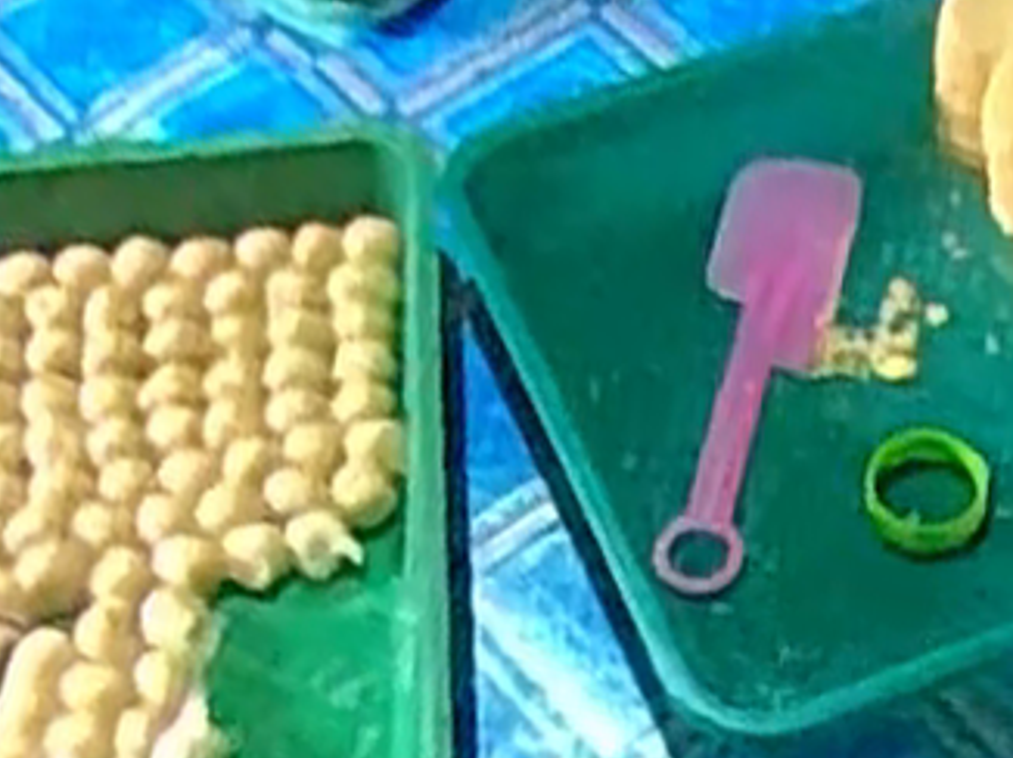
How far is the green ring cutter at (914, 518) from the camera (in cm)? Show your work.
Edges: (924, 426), (924, 560)
True size across the view ≈ 4.6 cm
Size in the image = 560 - 426 = 134 px
Focal length ≈ 2310 px
Distance from the camera = focal length · true size / size in the image = 2310 · 4.6 / 134 = 79.3 cm
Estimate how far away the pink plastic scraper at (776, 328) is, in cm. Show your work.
Edges: (802, 159), (692, 600)
True size across the view ≈ 16.3 cm
Size in the image = √((802 - 692)² + (600 - 159)²) = 455 px
Distance from the camera = focal length · true size / size in the image = 2310 · 16.3 / 455 = 82.8 cm
